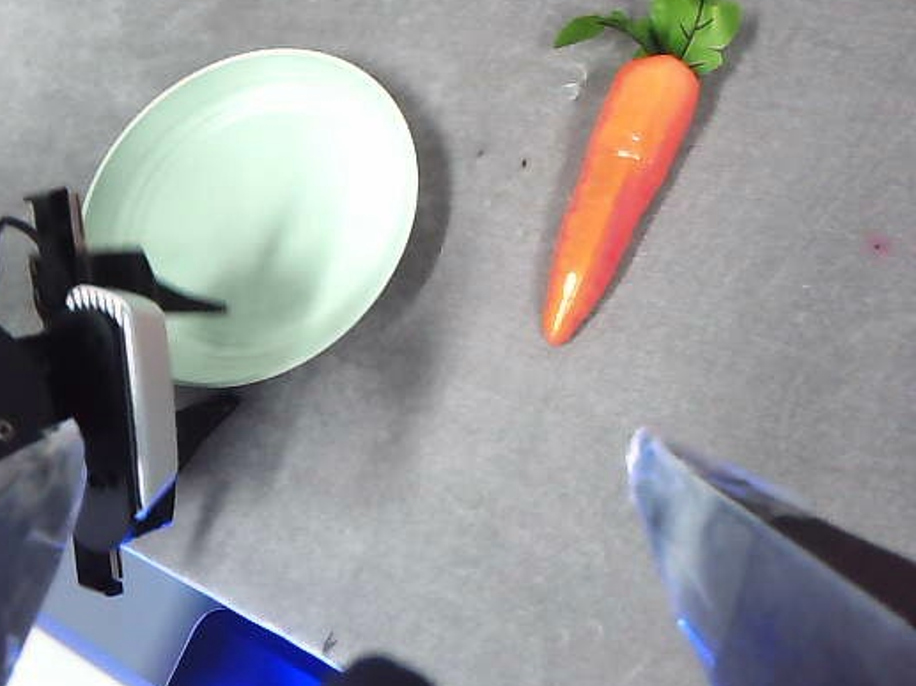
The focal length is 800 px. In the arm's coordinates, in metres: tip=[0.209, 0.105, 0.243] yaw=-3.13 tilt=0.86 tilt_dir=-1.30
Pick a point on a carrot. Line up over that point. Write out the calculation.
Carrot: pixel (642, 126)
Going straight down, the gripper lands at: (514, 594)
Offset right in the image ≈ 0.074 m
Offset up in the image ≈ 0.191 m
Image right, in the arm's axes = (cos(yaw), sin(yaw)) = (cos(-3.13), sin(-3.13)) = (-1.000, -0.012)
Image up, in the arm's axes = (-sin(yaw), cos(yaw)) = (0.012, -1.000)
Move = offset right × image right + offset up × image up = 0.074 × (-1.000, -0.012) + 0.191 × (0.012, -1.000) = (-0.072, -0.192) m
New position = tip + move = (0.209, 0.105) + (-0.072, -0.192) = (0.137, -0.087) m
Length of the move = √((-0.072)² + (-0.192)²) = 0.205 m
Already lined up (within 0.02 m)? 0.205 ≥ 0.02, so no
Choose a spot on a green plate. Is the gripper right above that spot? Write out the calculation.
Green plate: pixel (261, 183)
Going straight down, the gripper lands at: (514, 594)
Offset right in the image ≈ -0.127 m
Offset up in the image ≈ 0.222 m
Image right, in the arm's axes = (cos(yaw), sin(yaw)) = (cos(-3.13), sin(-3.13)) = (-1.000, -0.012)
Image up, in the arm's axes = (-sin(yaw), cos(yaw)) = (0.012, -1.000)
Move = offset right × image right + offset up × image up = -0.127 × (-1.000, -0.012) + 0.222 × (0.012, -1.000) = (0.130, -0.220) m
New position = tip + move = (0.209, 0.105) + (0.130, -0.220) = (0.339, -0.115) m
Length of the move = √(0.130² + (-0.220)²) = 0.256 m
Lined up (within 0.02 m)? 0.256 ≥ 0.02, so no
